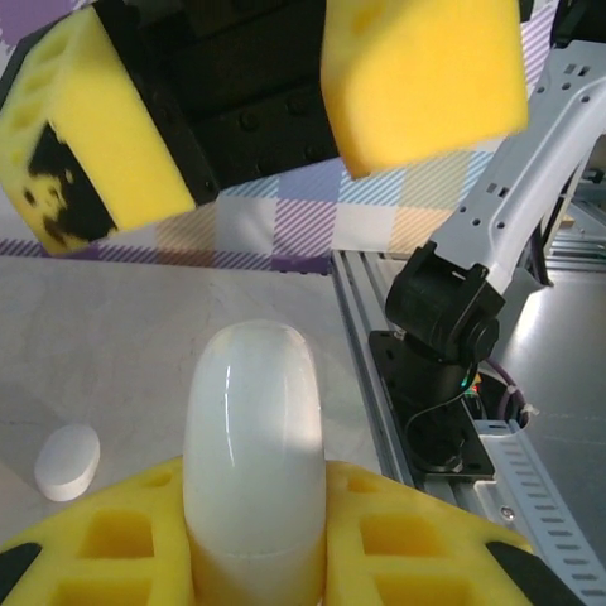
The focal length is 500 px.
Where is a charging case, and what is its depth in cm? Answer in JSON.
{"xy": [250, 442], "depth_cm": 6.3}
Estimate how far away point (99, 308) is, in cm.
58.0
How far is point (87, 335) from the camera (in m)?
0.537
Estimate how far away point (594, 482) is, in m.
0.419
